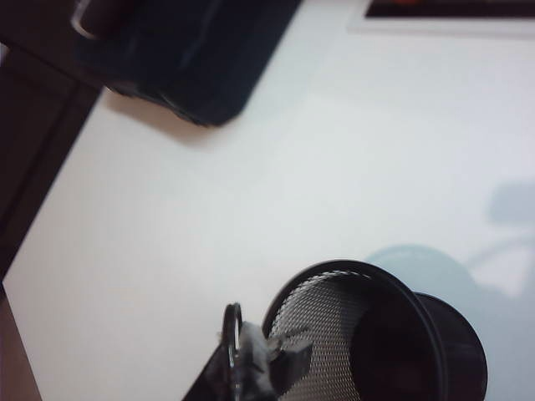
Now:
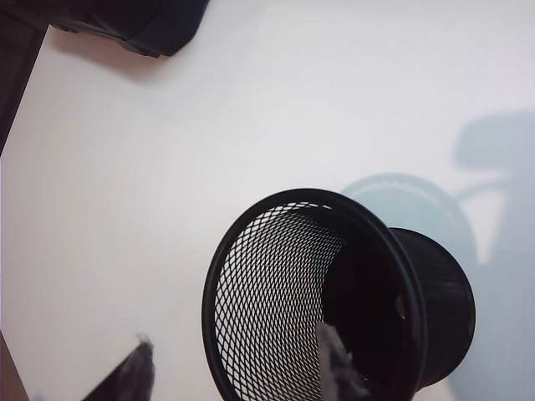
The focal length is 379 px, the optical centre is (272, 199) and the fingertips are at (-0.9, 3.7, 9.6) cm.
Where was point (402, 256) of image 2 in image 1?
[430, 326]
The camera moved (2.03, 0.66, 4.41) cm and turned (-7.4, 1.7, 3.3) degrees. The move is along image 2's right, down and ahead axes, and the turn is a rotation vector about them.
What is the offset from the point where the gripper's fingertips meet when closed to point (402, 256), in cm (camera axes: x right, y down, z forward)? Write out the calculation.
Same point in image 1: (430, 326)
Lens distortion: small, but the shift is too small to rely on once the turn is undone
Depth by eye ~ 11.6 cm
Right of the camera = (x - centre x) * depth / focal length = (402 - 272) * 11.6 / 379 = 4.0 cm
Down from the camera = (y - centre y) * depth / focal length = (256 - 199) * 11.6 / 379 = 1.7 cm
From the fingertips = (right, down, depth) - fingertips = (4.0, 1.7, 11.6) - (-0.9, 3.7, 9.6) = (4.9, -2.0, 2.0) cm
If I closed now, would that point be between the fingertips? no
